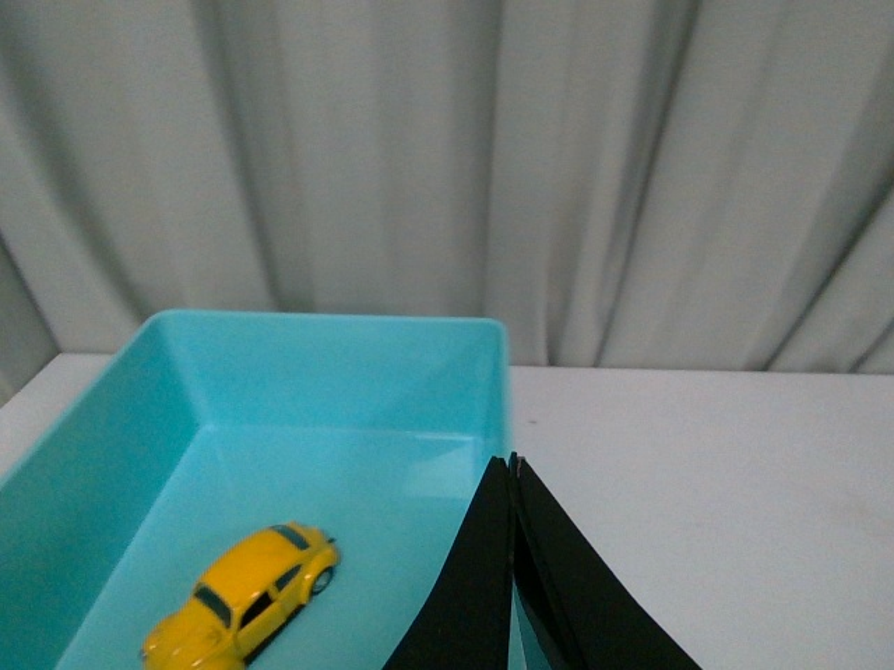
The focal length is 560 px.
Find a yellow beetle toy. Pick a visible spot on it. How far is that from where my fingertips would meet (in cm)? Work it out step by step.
Where the fingertips would meet: at (495, 460), depth ≈ 10.2 cm
Yellow beetle toy: at (242, 599), depth ≈ 26.6 cm
Ahead = object depth - fingertip depth = 26.6 - 10.2 = 16.4 cm
Right of the fingertips ≈ -10.7 cm
Down from the fingertips ≈ 10.2 cm
Total distance = √(ahead² + right² + down²) = √(16.4² + (-10.7)² + 10.2²) = 22.1 cm
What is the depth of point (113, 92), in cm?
36.5
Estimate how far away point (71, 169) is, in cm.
40.1
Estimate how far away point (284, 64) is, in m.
0.339
